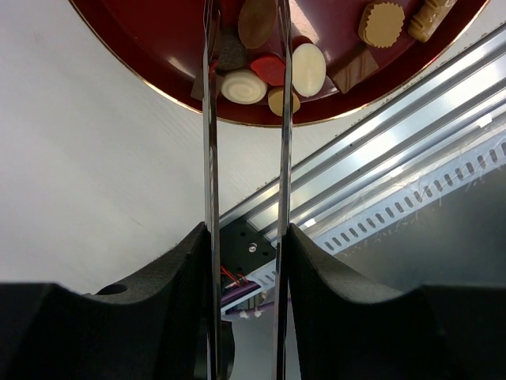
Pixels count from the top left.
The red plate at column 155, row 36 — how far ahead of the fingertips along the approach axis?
Around 15.6 cm to go.
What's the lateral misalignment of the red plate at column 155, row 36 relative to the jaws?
From here, 6.9 cm to the left.
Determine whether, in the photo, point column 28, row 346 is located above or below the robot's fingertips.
Point column 28, row 346 appears below the robot's fingertips in the photo.
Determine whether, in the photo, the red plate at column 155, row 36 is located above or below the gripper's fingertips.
The red plate at column 155, row 36 appears above the gripper's fingertips in the photo.
